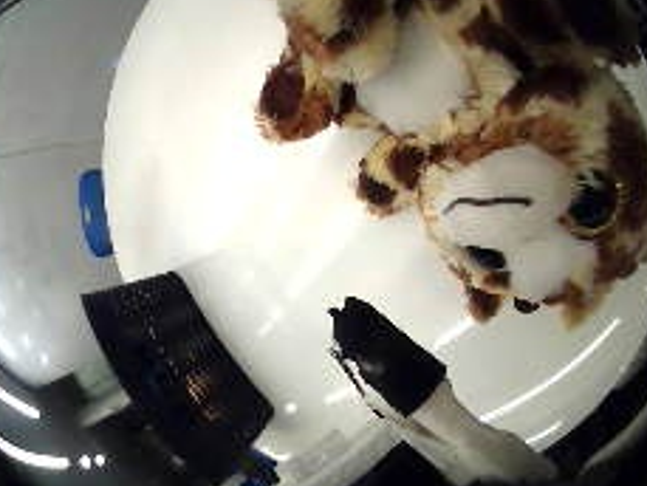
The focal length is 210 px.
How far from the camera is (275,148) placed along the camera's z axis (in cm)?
14.1

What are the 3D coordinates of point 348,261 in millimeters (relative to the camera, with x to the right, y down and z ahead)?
(16, 12, 139)

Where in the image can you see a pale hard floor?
[12,213]

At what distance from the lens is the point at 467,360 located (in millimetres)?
117

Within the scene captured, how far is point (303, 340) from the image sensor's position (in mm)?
181

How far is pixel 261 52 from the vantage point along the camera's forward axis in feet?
0.40

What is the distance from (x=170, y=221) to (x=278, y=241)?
0.19 meters

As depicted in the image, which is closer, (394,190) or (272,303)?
(394,190)

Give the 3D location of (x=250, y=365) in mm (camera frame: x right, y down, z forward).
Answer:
(-89, 155, 239)

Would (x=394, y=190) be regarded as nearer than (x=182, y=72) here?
Yes

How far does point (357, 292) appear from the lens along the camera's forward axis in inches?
5.60

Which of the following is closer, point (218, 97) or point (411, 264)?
point (411, 264)

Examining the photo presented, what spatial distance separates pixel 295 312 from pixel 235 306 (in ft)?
0.27

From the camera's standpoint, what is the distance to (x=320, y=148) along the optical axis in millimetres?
126

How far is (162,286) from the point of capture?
0.760 feet

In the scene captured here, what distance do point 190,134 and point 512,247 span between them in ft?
0.86

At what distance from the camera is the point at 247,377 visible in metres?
0.25

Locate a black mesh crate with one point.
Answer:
(173,360)

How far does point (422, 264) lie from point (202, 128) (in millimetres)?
223
